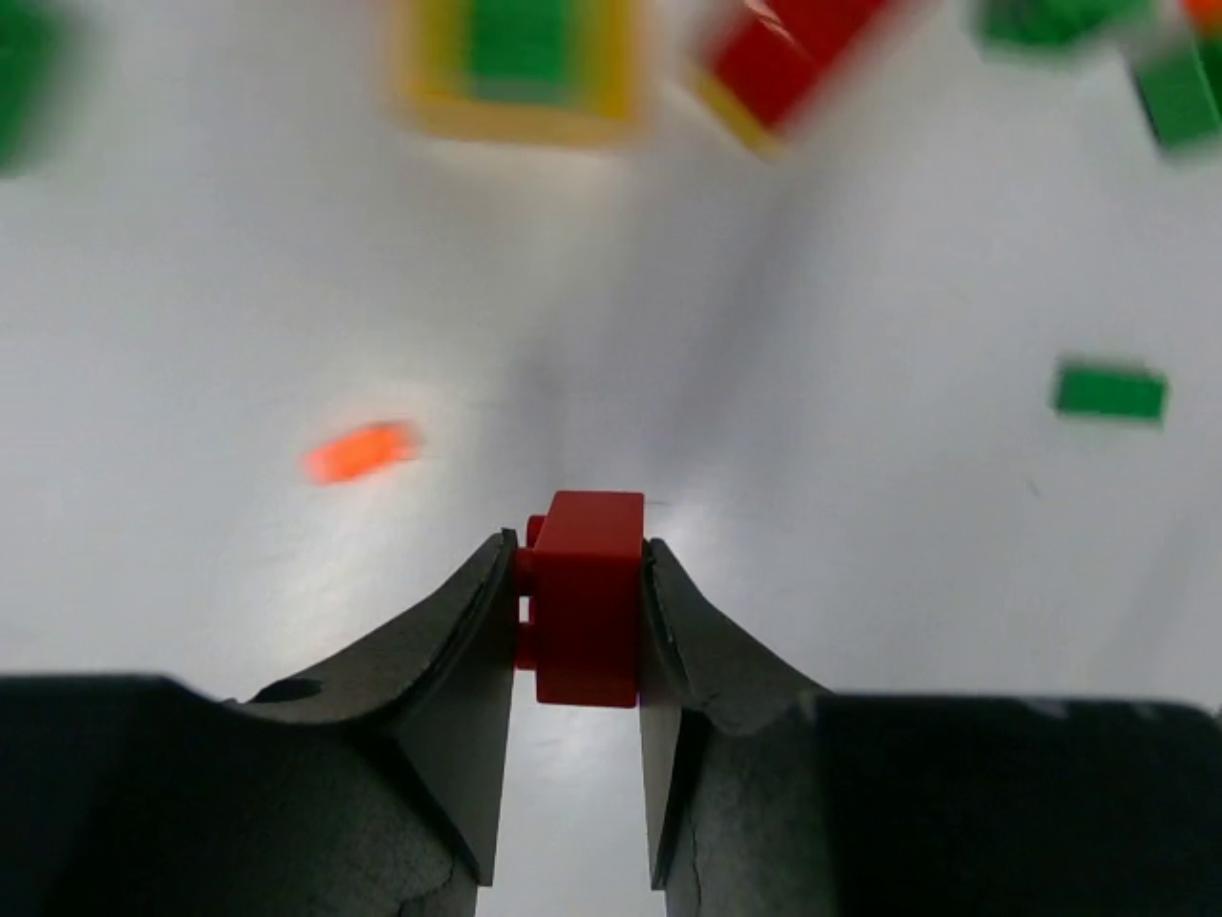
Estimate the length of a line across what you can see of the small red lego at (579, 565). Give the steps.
True size ≈ 4.1 cm
Edge pixels: (577, 703), (581, 491)
Size in the image = sqrt((581 - 577)^2 + (703 - 491)^2) = 212 px
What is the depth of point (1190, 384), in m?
0.239
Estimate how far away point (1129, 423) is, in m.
0.239
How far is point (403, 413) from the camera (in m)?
0.218
